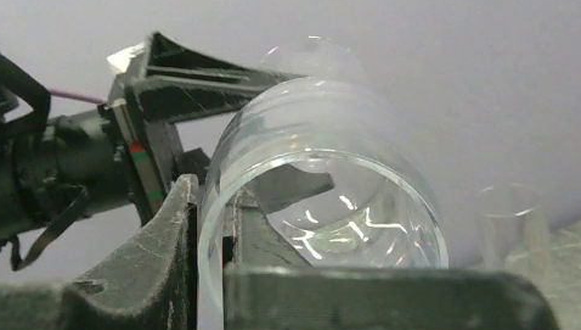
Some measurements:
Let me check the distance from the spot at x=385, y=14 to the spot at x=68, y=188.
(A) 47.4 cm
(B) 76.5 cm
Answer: A
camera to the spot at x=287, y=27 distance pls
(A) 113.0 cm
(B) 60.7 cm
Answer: B
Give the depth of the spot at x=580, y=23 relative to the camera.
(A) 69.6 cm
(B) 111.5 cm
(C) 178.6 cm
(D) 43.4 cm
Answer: A
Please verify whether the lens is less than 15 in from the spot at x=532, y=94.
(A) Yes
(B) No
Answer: B
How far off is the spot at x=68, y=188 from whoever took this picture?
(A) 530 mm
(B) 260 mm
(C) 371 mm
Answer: B
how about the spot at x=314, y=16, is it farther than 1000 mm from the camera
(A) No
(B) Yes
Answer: A
